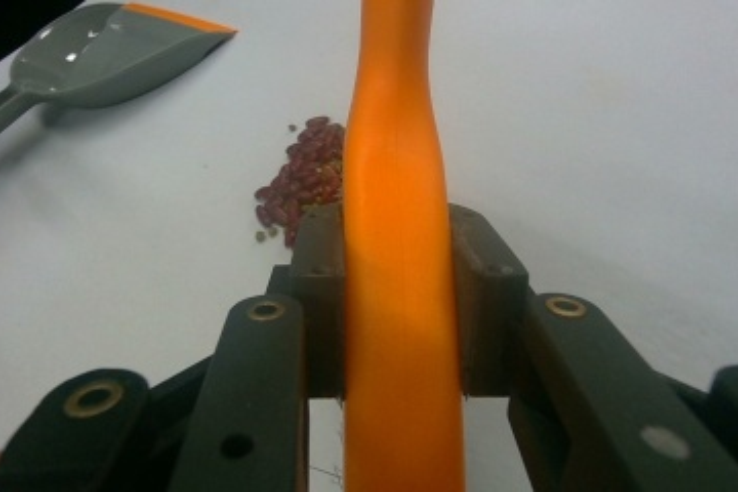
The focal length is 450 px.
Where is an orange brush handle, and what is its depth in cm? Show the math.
Position in the image: (402, 408)
Endpoints: (345, 246), (450, 245)
Size in pixels = √((450 − 345)² + (246 − 245)²) = 105 px
Actual size ≈ 1.8 cm
Distance = focal length × actual size ÷ size in pixels = 450 × 1.8 ÷ 105 = 7.7 cm
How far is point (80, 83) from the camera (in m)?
0.393
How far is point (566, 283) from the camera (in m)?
0.186
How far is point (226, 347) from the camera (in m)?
0.064
